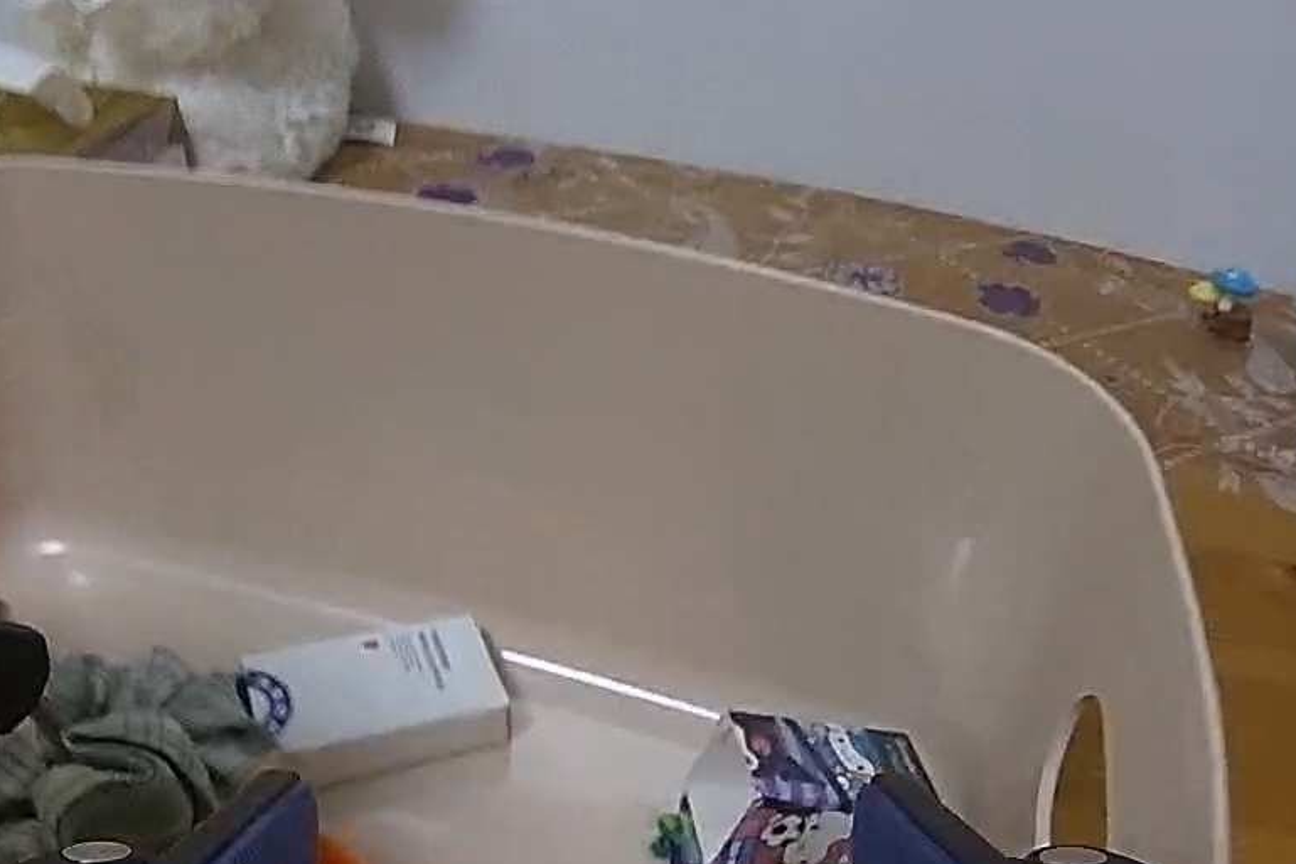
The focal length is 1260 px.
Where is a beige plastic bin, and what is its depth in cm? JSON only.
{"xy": [545, 319], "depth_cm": 26.9}
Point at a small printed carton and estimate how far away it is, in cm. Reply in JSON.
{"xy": [797, 790], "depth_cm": 25.6}
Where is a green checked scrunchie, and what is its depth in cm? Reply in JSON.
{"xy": [107, 757], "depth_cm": 23.9}
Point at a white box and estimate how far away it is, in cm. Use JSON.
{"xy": [393, 689], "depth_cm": 28.9}
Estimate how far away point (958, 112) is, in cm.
54.9
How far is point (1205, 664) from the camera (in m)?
0.167
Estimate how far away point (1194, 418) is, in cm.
45.4
